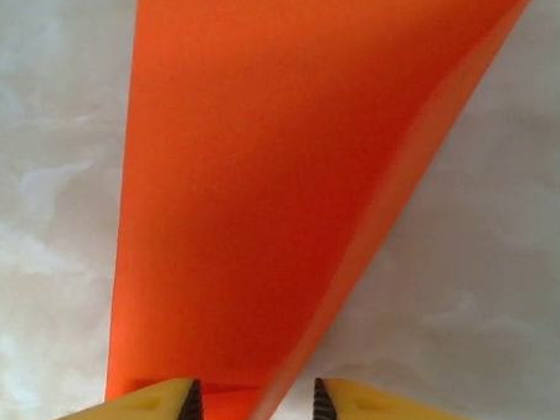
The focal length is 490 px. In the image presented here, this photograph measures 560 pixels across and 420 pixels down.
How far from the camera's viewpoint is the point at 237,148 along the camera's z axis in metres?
0.121

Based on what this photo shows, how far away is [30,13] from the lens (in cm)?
13.0

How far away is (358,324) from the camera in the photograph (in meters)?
0.118

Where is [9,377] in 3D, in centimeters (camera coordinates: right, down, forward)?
(-7.6, 4.7, 13.2)

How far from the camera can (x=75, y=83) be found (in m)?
0.128

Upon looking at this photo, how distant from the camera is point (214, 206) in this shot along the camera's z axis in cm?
12.2

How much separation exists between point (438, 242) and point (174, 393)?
6.8 cm

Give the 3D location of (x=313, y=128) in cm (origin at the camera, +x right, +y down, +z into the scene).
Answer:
(0.8, -1.9, 11.8)

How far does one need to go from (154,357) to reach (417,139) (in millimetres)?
85

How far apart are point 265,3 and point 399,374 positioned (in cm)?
9.5

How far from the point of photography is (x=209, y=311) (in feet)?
0.401

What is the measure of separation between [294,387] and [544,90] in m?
0.090

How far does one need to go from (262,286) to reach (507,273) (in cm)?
5.7

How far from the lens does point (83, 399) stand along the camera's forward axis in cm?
12.8

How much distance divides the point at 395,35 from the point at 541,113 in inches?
1.46

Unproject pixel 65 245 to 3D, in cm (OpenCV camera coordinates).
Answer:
(-5.8, 1.0, 12.9)

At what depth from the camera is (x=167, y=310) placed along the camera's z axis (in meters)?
0.124

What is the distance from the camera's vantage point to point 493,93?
0.113m
